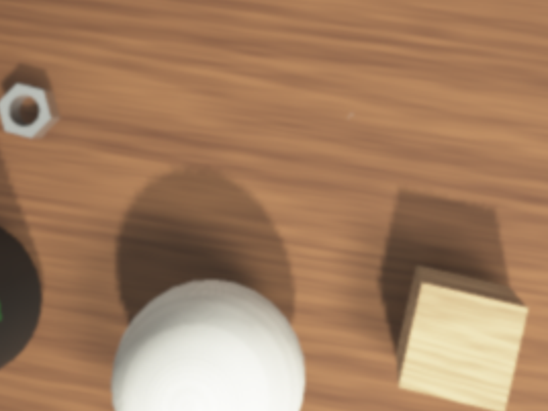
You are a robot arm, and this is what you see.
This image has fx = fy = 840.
The block seen at (461, 338) — depth, in cm? No need to be exact. Reply in plain English.
=> The block seen at (461, 338) lies at roughly 24 centimetres from the camera.
From the nut seen at (13, 111), how far is the ball seen at (207, 381), in cm? No need to be exact. Reply in plain English.
=> In the real scene, the nut seen at (13, 111) and the ball seen at (207, 381) are separated by 12 centimetres, point to point.
What is the distance between the surface at (387, 244) and the block seen at (461, 338), measured point to point, in cm? No need to be exact. Reply in plain English.
=> The segment joining the surface at (387, 244) and the block seen at (461, 338) has a length of 4 centimetres.
Find which of the ball seen at (207, 381) and the nut seen at (13, 111) lies farther from the camera. Reply in plain English.
=> Comparing how far the ball seen at (207, 381) and the nut seen at (13, 111) are from the camera, the farther is the nut.
Judging from the image, how far is the surface at (160, 60) from the surface at (293, 54), in cm? No need to be exact. Reply in plain English.
=> The distance from the surface at (160, 60) to the surface at (293, 54) is 4 centimetres.
distance from camera to the surface at (299, 389), in cm? No need to be exact. Reply in plain English.
=> The surface at (299, 389) sits 25 centimetres from the camera.
From the camera's point of view, is the surface at (152, 223) more than 62 centimetres away?
=> No.
